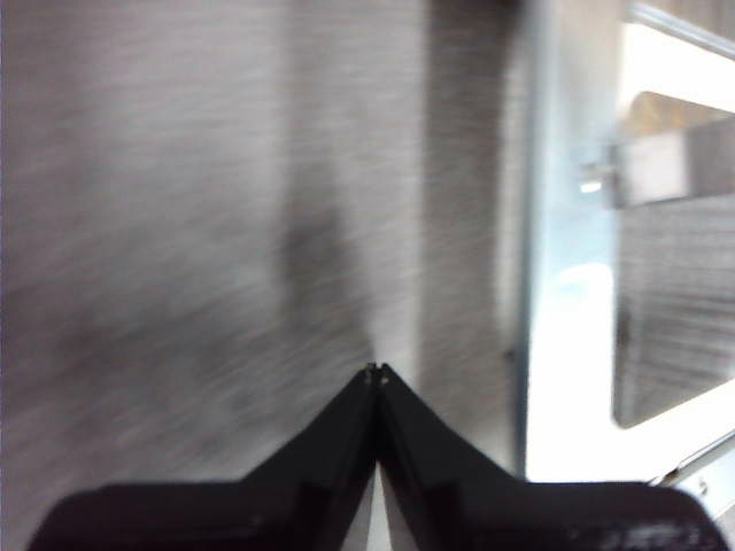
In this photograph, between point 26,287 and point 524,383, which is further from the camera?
point 524,383

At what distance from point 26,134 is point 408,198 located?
88 mm

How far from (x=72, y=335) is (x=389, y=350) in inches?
3.04

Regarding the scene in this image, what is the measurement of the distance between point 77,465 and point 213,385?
1.17 inches

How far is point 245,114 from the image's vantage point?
0.116 metres

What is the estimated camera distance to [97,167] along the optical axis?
0.101 m

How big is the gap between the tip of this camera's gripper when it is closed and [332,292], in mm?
30

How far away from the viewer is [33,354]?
0.322 ft

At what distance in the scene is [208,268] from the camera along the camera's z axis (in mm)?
115

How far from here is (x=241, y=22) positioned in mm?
114

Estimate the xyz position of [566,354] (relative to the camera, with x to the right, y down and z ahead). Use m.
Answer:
(0.062, 0.025, 0.169)

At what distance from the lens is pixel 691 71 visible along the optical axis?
189 millimetres

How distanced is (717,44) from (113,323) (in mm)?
223

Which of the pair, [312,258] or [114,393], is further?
[312,258]

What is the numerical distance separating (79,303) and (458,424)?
0.364 feet

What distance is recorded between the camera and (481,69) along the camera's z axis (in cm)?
15.6

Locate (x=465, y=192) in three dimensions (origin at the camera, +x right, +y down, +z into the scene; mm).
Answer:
(27, -25, 157)

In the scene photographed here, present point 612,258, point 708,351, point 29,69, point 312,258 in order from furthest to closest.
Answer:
point 708,351 → point 612,258 → point 312,258 → point 29,69

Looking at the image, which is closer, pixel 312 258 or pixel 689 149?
pixel 312 258

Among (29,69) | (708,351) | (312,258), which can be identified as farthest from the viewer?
(708,351)

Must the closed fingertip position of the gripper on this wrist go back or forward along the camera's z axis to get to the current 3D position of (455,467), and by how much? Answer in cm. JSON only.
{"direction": "back", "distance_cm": 4.1}

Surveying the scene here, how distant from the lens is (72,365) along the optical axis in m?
0.102

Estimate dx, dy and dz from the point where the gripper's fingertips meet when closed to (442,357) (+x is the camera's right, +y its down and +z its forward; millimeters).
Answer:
(19, -5, 34)

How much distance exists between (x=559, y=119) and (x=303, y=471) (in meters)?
0.128

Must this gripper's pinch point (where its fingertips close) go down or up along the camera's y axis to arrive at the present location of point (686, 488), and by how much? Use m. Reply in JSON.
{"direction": "down", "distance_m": 0.054}

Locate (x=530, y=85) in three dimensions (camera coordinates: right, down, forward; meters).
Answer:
(0.047, -0.058, 0.160)

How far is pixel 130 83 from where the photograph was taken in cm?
10.3
